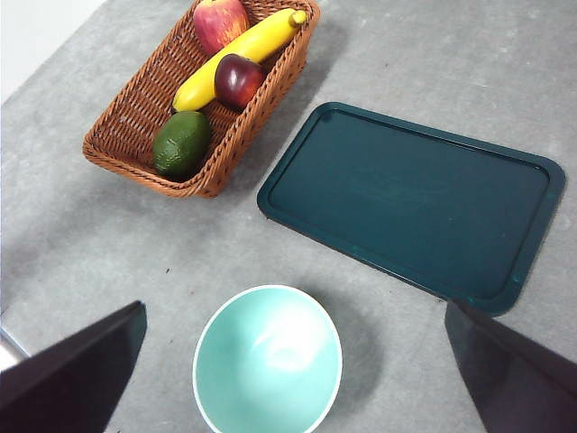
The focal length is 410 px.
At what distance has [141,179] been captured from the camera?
1.411 feet

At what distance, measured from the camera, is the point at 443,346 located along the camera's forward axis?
1.103 ft

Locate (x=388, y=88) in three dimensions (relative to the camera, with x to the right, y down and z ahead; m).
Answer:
(0.109, -0.149, 0.480)

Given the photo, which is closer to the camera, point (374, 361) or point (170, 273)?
point (374, 361)

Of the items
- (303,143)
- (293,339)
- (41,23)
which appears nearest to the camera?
(293,339)

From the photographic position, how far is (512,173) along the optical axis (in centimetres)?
38.5

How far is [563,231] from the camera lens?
35.2 cm

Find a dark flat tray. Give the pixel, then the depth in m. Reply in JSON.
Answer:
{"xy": [415, 203], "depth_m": 0.399}

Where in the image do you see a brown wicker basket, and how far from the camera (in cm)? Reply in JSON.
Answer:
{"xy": [127, 116], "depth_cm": 51.2}

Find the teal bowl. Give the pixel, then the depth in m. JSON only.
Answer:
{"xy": [268, 359], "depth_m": 0.369}

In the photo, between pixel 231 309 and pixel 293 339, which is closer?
pixel 231 309

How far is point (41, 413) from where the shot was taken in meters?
0.080

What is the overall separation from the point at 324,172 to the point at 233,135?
10.4 centimetres

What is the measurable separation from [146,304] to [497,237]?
35.1 centimetres

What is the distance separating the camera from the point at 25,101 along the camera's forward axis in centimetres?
67.7

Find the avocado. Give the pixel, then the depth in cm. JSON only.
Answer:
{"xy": [181, 142], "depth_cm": 44.6}

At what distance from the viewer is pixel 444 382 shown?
12.76 inches

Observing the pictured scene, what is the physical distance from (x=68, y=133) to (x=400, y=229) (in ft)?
1.655

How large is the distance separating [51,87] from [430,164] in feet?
2.030

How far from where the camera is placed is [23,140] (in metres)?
0.628

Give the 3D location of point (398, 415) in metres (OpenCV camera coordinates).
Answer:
(0.081, 0.158, 0.323)
